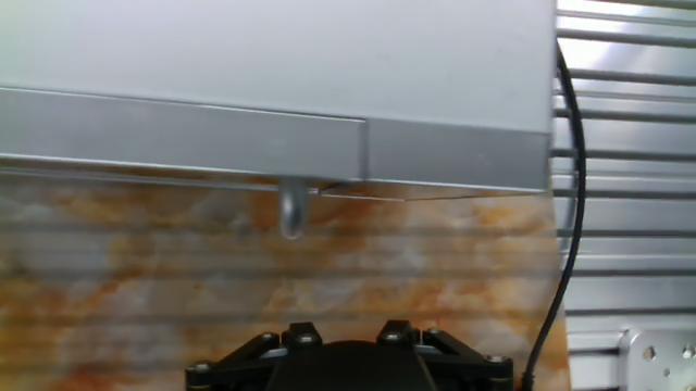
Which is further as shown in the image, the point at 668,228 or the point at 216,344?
the point at 668,228

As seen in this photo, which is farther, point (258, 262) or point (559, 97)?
point (559, 97)

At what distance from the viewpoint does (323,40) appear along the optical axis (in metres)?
0.19

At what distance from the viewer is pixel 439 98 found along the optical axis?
0.641ft

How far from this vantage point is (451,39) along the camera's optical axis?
0.20 m

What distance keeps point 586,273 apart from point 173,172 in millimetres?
447

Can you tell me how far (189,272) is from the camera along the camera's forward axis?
0.44 metres

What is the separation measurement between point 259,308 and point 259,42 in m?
0.31

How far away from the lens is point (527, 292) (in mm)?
490

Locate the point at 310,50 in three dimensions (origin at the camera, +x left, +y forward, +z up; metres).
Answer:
(0.016, 0.188, 0.058)

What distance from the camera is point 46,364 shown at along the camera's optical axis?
425mm

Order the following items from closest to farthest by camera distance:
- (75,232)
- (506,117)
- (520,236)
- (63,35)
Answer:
1. (63,35)
2. (506,117)
3. (75,232)
4. (520,236)

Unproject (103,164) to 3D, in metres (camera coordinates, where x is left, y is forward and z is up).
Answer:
(0.090, 0.179, 0.014)

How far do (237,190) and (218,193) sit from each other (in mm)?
18

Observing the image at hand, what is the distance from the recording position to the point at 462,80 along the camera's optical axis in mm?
197

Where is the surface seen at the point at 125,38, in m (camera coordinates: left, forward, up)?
(0.082, 0.178, 0.059)

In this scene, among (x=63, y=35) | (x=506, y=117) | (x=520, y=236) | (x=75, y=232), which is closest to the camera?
(x=63, y=35)

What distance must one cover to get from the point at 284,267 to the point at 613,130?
0.36 m

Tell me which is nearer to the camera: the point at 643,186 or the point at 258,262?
the point at 258,262

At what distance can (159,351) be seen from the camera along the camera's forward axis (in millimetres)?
439

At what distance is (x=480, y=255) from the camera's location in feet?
1.59

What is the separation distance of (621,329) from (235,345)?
387 millimetres

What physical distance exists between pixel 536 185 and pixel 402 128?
0.06 metres
